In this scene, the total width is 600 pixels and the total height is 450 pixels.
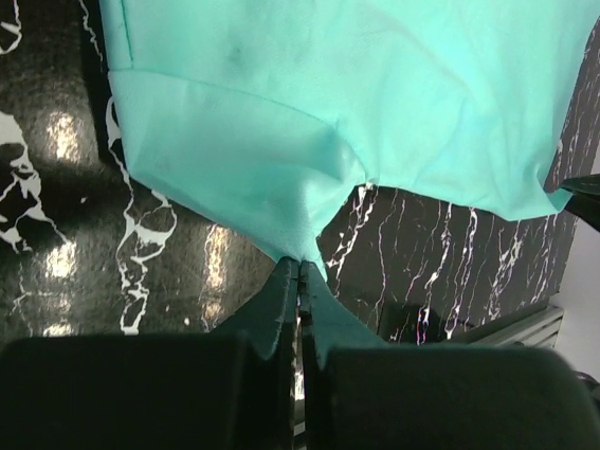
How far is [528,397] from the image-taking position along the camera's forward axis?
31 millimetres

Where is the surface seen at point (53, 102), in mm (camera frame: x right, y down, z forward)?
(-96, -48, 159)

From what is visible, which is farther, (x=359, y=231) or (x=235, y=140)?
(x=359, y=231)

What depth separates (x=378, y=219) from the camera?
0.315m

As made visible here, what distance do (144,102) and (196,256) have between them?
0.082 meters

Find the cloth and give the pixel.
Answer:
(367, 77)

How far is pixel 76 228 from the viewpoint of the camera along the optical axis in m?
0.176

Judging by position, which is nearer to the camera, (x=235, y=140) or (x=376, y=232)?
(x=235, y=140)

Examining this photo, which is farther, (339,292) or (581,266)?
(581,266)

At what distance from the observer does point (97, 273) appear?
0.612 ft

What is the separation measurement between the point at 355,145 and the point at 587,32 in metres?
0.430

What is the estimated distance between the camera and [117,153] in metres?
0.179

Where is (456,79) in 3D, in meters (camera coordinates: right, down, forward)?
(0.125, -0.116, 0.325)

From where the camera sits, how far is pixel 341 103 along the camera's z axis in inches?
9.92

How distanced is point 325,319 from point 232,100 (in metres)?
0.149

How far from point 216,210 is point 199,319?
7.4cm

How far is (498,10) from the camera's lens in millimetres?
344

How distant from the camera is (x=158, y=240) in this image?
0.662 feet
